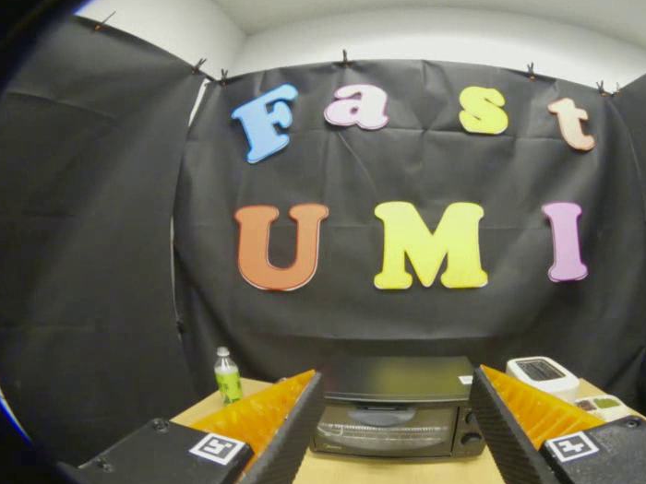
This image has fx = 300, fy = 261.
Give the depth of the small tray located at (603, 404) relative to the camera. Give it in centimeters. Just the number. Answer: 37.7
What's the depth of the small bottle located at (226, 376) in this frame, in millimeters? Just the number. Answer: 624
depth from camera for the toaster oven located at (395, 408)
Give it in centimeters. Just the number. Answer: 39.9
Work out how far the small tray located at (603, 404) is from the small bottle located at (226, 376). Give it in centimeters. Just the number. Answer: 92.8
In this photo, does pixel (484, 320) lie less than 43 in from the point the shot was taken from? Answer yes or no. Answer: yes
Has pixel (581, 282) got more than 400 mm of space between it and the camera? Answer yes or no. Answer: yes
